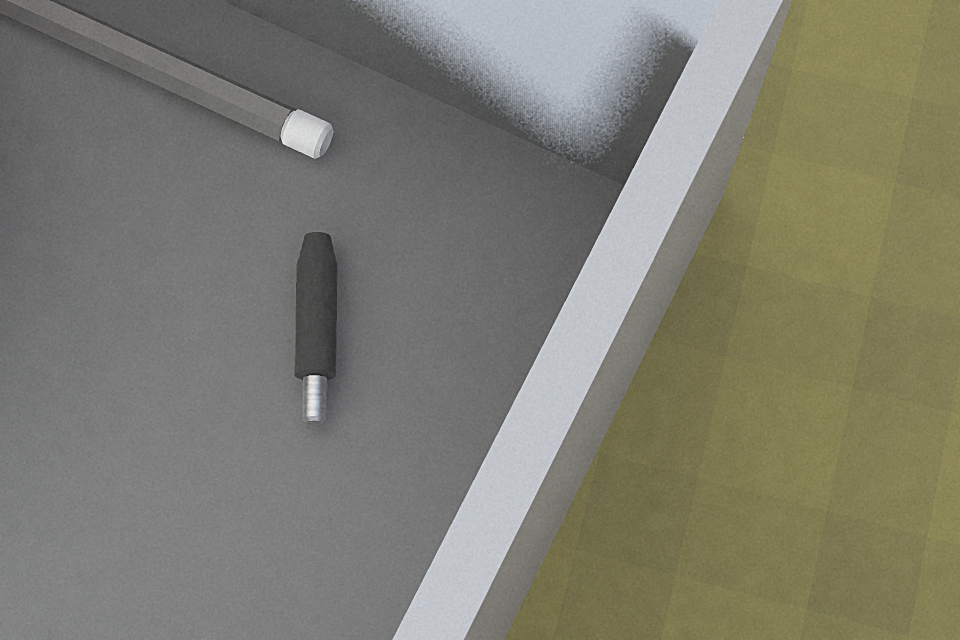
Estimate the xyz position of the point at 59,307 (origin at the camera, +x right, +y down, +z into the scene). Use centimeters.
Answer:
(-9.6, -0.3, 42.4)

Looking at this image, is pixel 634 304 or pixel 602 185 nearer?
pixel 634 304

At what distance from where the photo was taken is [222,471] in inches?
16.22

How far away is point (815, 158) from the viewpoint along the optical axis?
440 millimetres

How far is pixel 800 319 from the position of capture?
0.427m

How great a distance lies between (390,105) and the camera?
0.440 metres

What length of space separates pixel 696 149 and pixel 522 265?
122 mm

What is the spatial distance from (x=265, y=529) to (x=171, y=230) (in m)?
0.074

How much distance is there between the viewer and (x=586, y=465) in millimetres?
401

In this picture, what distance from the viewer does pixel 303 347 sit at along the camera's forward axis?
0.412 meters

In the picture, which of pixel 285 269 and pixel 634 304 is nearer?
pixel 634 304

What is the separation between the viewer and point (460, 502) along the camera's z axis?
1.346 feet

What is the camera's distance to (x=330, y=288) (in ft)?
1.369

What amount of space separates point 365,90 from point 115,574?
0.127m

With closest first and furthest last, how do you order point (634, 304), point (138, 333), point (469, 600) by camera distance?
point (469, 600) < point (634, 304) < point (138, 333)

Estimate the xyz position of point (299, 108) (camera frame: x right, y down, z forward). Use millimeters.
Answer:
(-43, -50, 439)

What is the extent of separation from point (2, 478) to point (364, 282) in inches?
3.62

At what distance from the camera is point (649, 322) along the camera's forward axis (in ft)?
1.250

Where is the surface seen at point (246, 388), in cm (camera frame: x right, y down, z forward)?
(-5.3, 1.5, 41.8)

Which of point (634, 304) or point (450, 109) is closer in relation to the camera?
point (634, 304)

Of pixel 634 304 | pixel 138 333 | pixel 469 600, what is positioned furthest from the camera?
pixel 138 333

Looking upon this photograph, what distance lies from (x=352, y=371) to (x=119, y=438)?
54 mm

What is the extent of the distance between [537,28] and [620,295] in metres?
0.098
